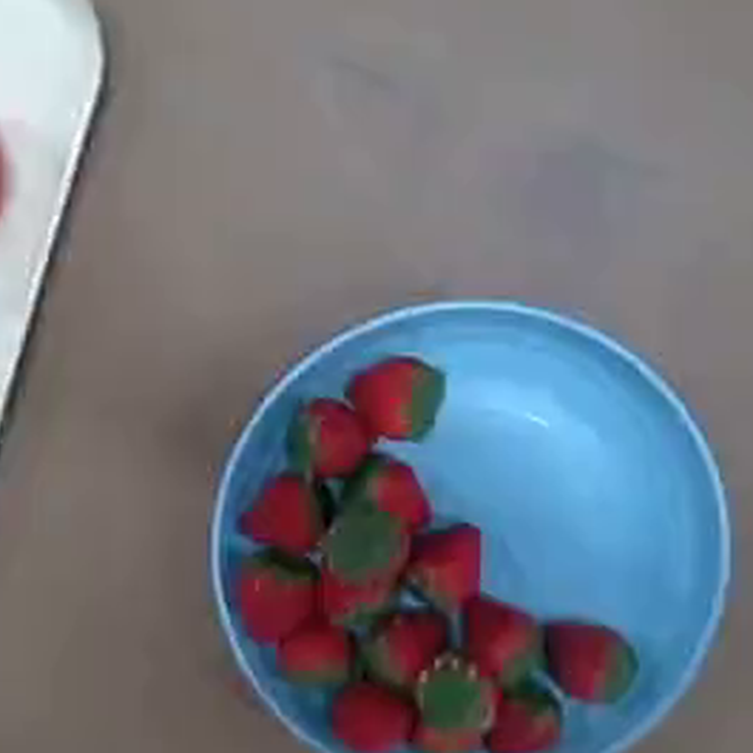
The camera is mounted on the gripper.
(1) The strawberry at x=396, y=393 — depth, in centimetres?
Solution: About 40.4 cm.
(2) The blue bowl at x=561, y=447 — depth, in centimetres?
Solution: About 43.2 cm.
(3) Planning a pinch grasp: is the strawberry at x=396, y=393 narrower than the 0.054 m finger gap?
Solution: yep
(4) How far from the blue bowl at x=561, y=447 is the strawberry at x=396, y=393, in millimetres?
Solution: That's roughly 74 mm.
